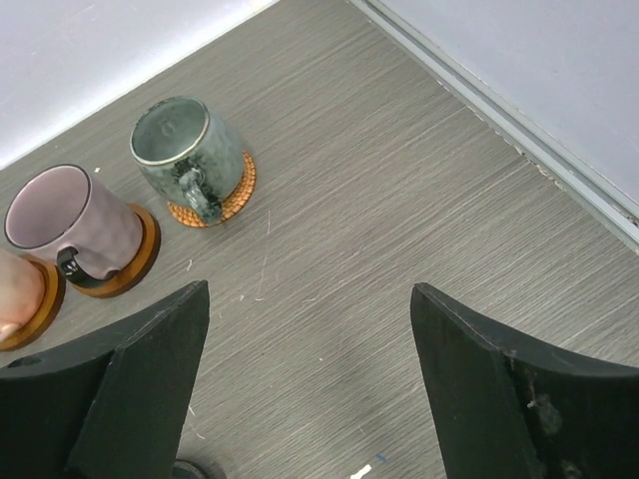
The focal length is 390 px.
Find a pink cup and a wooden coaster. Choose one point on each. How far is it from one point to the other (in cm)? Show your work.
Pink cup: at (96, 249), depth ≈ 35.5 cm
Wooden coaster: at (234, 204), depth ≈ 41.0 cm
Difference across the image ≈ 12.4 cm
Depth difference = 41.0 - 35.5 = 5.5 cm
Straight-line distance = √(difference across the image² + depth difference²) = √(12.4² + 5.5²) = 13.6 cm
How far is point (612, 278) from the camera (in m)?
0.30
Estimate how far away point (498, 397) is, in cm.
8.0
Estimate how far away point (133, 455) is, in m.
0.09
